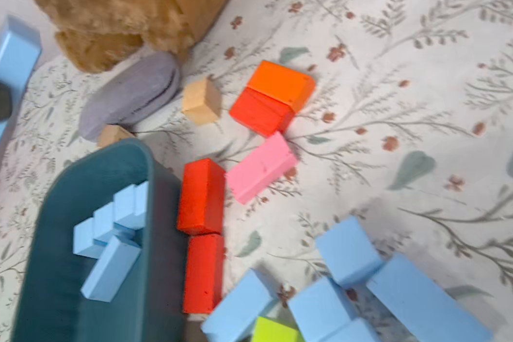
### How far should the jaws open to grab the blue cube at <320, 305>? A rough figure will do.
~3 centimetres

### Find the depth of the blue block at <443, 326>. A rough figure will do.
~18 centimetres

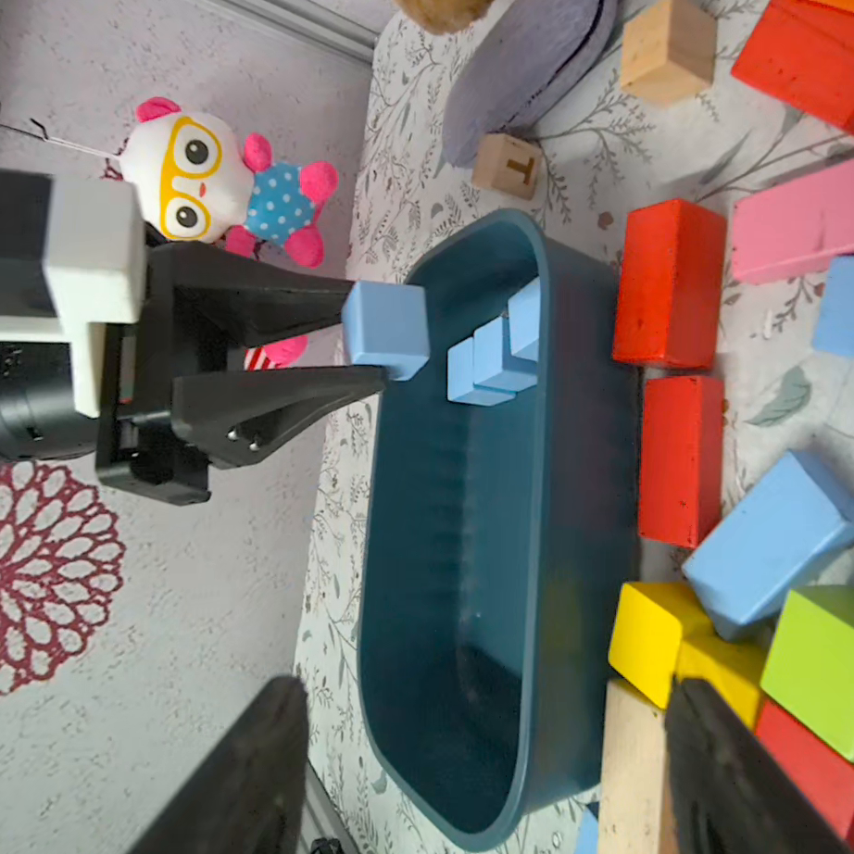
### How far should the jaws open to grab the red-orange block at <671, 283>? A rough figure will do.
~4 centimetres

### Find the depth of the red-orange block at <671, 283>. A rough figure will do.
~24 centimetres

